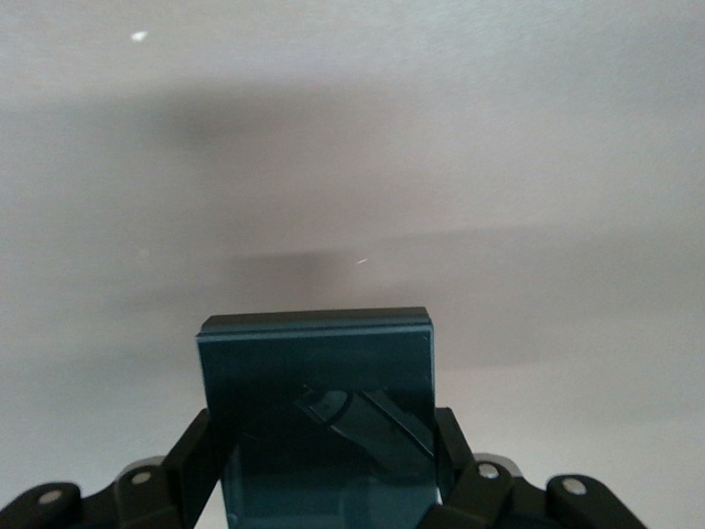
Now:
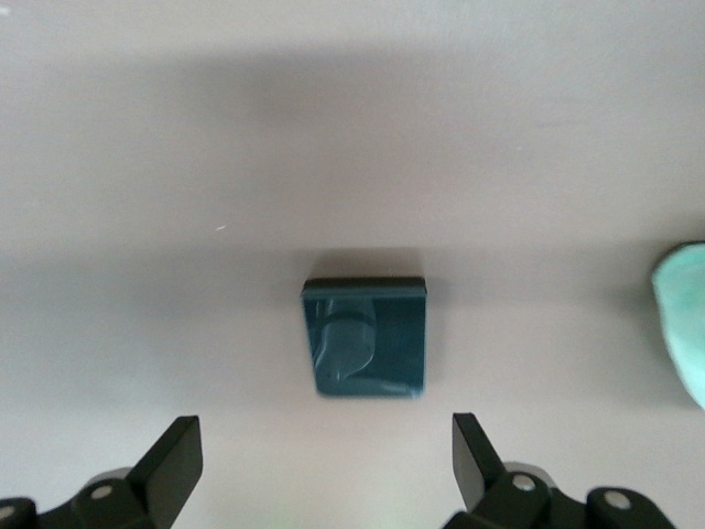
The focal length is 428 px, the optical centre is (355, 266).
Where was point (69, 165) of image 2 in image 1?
[195, 206]
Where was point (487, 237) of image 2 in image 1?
[650, 246]
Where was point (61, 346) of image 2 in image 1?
[158, 413]
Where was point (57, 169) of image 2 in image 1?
[180, 211]
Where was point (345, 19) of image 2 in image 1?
[527, 26]
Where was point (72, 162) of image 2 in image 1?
[198, 202]
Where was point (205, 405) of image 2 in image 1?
hidden
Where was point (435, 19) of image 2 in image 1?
[623, 20]
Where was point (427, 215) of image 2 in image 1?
[590, 228]
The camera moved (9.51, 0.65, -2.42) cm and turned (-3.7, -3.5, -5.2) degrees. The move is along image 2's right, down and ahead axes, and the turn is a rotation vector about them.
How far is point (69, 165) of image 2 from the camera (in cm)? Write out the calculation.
In image 1: (195, 206)
Lens distortion: small
Without the rotation = (195, 206) rotated by (3.7, 3.5, 5.2) degrees = (230, 166)
Shift in x = 230 - 69 = 161 px
Pixels from centre = 230 - 355 = -125 px
Depth = (focal length × move right - pixels from centre × move ahead) / shift = (428 × 9.51 - (-125) × (-2.42)) / 161 = (4070.28 - 302.5) / 161 = 3767.78 / 161 = 23.4 cm
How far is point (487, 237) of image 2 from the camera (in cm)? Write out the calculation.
In image 1: (650, 246)
Lens distortion: small
Without the rotation = (650, 246) rotated by (3.7, 3.5, 5.2) degrees = (693, 246)
Shift in x = 693 - 487 = 206 px
Pixels from centre = 693 - 355 = 338 px
Depth = (focal length × move right - pixels from centre × move ahead) / shift = (428 × 9.51 - 338 × (-2.42)) / 206 = (4070.28 - (-817.96)) / 206 = 4888.24 / 206 = 23.7 cm
